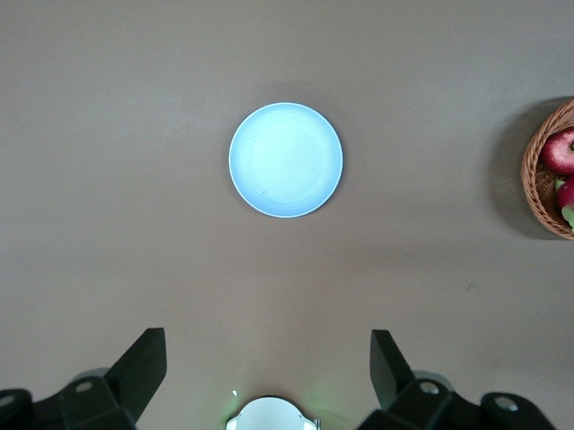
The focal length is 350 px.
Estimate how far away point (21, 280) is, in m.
0.691
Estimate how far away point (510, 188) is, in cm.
62.5
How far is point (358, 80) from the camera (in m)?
0.601
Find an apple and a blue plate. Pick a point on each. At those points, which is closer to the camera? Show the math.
Apple: pixel (560, 150), depth ≈ 53.0 cm
Blue plate: pixel (285, 160), depth ≈ 62.6 cm
Depths: 53.0 < 62.6
Closer: apple
